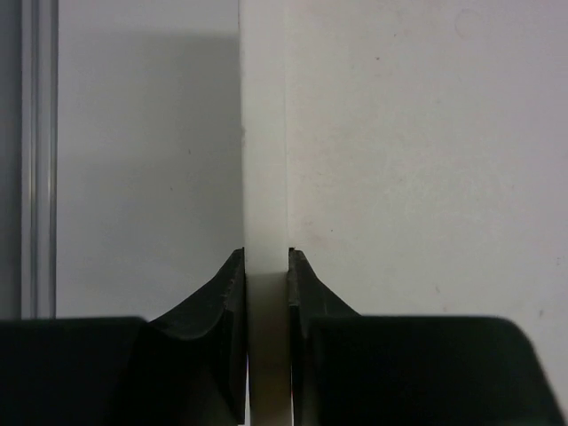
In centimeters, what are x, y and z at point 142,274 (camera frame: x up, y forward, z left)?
(-6.9, 38.5, 16.1)

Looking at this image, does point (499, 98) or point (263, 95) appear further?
point (499, 98)

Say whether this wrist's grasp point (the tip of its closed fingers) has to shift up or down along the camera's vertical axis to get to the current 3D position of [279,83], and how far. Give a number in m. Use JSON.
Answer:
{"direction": "up", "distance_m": 0.063}

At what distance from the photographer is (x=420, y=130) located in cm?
16.5

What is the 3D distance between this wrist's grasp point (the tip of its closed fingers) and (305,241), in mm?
23

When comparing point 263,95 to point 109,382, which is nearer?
point 109,382

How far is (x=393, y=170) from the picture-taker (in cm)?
16.5

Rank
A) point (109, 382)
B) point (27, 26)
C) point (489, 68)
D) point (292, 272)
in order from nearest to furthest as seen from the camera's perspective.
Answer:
1. point (109, 382)
2. point (292, 272)
3. point (489, 68)
4. point (27, 26)

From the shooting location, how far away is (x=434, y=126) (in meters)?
0.164

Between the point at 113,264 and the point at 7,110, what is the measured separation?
20.6 cm

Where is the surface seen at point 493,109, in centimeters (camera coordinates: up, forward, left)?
(4.9, 16.5, -9.8)

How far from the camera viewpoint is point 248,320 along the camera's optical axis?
0.111 meters

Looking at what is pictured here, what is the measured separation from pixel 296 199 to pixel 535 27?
139 mm

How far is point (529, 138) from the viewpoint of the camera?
0.543 feet

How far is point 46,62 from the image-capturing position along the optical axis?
0.374 m

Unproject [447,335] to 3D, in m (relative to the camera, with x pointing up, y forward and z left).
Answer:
(-0.011, 0.032, -0.015)

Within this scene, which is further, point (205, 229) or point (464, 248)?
point (205, 229)

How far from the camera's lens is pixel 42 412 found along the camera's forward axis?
28 mm

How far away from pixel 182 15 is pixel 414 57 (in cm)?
30.8

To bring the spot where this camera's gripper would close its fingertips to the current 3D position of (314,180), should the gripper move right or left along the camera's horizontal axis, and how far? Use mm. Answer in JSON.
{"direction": "right", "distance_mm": 20}

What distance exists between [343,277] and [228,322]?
10.0 cm

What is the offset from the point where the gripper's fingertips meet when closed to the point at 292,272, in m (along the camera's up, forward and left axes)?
(-0.001, -0.036, -0.008)

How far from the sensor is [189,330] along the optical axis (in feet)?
0.211

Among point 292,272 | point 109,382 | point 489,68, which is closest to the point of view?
point 109,382

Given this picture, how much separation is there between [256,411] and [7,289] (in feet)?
1.383

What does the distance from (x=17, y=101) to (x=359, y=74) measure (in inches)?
15.77

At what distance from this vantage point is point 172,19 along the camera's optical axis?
37.4cm
